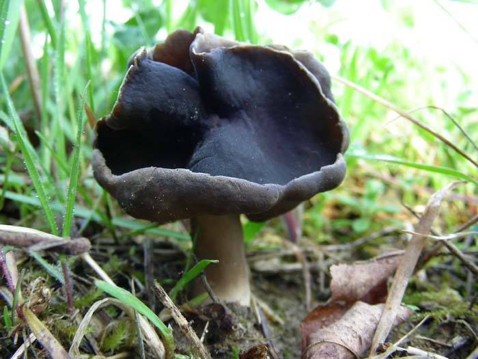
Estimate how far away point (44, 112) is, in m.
0.164
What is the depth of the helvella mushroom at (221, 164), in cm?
10.6
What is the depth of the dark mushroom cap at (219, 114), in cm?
10.5
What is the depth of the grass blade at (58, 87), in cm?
16.5
